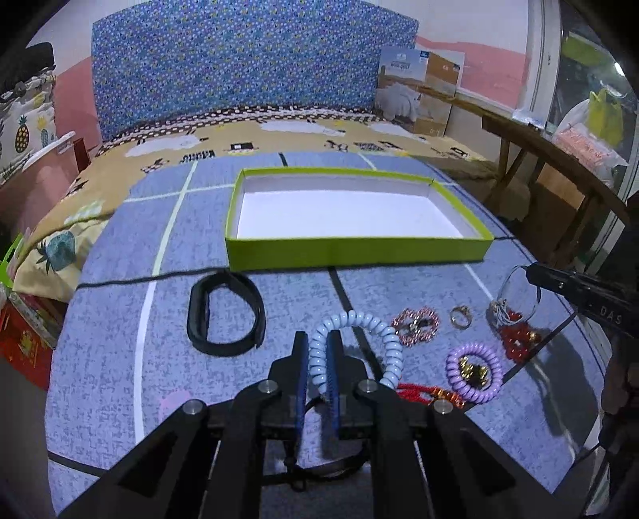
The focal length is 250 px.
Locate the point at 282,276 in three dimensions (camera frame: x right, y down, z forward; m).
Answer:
(-0.027, 0.002, 0.200)

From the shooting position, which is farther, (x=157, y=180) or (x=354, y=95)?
(x=354, y=95)

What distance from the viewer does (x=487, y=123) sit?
405 millimetres

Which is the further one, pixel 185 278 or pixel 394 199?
pixel 394 199

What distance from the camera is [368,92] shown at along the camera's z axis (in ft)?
4.033

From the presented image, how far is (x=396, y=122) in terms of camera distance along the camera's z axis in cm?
117.8

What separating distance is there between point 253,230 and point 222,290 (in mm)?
80

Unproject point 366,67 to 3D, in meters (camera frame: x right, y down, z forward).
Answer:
(0.309, -1.277, 1.089)

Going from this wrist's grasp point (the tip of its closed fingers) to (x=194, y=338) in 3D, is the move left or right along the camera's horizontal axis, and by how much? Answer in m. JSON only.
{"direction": "left", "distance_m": 0.078}

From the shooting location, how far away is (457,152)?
94.8cm

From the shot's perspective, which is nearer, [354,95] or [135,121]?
[135,121]

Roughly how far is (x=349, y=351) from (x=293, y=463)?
8.2cm

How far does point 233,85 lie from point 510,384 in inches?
59.13

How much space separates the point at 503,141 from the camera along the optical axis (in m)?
0.547

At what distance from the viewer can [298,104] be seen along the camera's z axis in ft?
3.873

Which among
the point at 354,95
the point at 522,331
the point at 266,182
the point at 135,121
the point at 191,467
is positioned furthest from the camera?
the point at 354,95

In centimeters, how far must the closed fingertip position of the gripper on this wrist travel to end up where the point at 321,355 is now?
1.0

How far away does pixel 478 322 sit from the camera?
0.600 ft

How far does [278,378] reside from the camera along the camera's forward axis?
81mm

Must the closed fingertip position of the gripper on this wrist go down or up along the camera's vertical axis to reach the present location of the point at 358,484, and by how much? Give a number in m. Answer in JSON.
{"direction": "down", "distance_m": 0.078}

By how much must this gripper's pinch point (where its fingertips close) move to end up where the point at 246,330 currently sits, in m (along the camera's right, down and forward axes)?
(-0.048, 0.004, 0.031)

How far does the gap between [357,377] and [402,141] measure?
1069mm

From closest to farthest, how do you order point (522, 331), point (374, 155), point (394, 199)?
point (522, 331)
point (394, 199)
point (374, 155)

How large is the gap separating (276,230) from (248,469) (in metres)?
0.220

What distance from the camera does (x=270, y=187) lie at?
0.297 m

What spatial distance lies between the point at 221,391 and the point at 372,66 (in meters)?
1.716

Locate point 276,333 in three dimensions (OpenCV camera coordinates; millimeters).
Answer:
(-27, 40, 163)
